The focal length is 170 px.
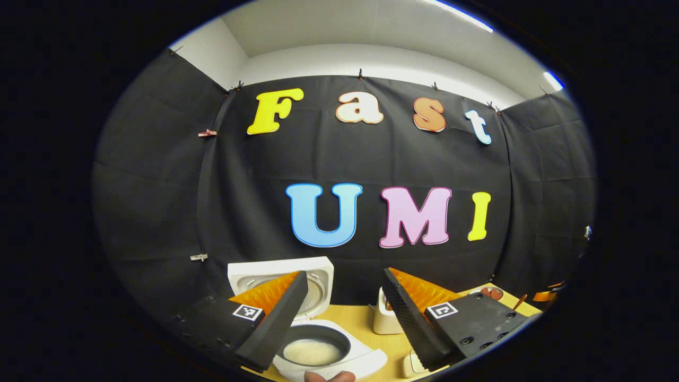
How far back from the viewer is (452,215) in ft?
2.255

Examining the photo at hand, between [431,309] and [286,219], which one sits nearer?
[431,309]

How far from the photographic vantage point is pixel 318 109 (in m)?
0.772

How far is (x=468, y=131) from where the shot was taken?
725 millimetres

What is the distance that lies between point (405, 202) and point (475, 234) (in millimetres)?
475

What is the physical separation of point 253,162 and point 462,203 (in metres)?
1.064

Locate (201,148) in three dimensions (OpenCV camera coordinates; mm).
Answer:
(-747, -275, 657)

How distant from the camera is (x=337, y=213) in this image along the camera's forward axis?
72.4 cm

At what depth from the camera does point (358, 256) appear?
701 millimetres

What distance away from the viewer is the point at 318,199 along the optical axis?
2.402 ft

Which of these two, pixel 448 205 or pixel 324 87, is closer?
pixel 448 205

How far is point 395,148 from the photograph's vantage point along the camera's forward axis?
2.431 ft

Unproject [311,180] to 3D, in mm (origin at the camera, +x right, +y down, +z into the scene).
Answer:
(-128, -69, 738)

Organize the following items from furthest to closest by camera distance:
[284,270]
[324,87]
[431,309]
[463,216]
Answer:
[324,87]
[463,216]
[284,270]
[431,309]

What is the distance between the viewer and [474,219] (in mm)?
675

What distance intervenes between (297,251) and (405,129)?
84.5 centimetres

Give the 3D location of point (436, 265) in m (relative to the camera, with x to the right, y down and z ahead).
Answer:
(0.472, 0.399, 0.666)

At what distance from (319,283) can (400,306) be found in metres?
0.326

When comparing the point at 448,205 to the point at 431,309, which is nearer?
the point at 431,309

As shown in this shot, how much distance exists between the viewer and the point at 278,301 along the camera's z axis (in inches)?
3.34

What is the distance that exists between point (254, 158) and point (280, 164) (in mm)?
153

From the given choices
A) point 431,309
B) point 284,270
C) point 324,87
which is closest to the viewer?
point 431,309

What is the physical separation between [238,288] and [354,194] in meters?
0.589
